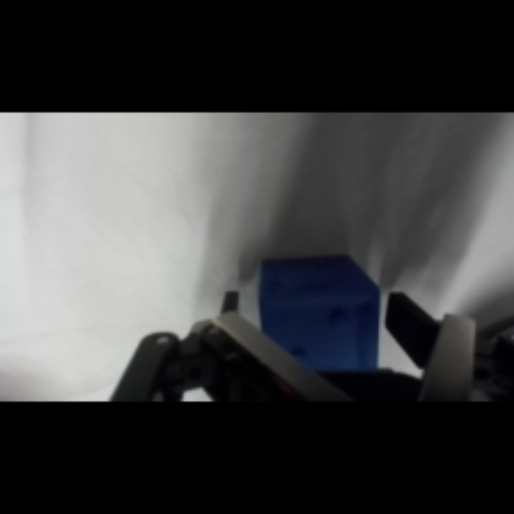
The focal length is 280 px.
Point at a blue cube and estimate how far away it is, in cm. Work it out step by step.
Location: (324, 310)
Opposite edges: (262, 314), (377, 314)
Span in pixels = 377 − 262 = 115 px
Actual span ≈ 5.3 cm
Depth = focal length × actual span / span in pixels = 280 × 5.3 / 115 = 12.9 cm
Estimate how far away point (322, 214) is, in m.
0.165
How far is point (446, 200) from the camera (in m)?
0.160
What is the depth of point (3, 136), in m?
0.162
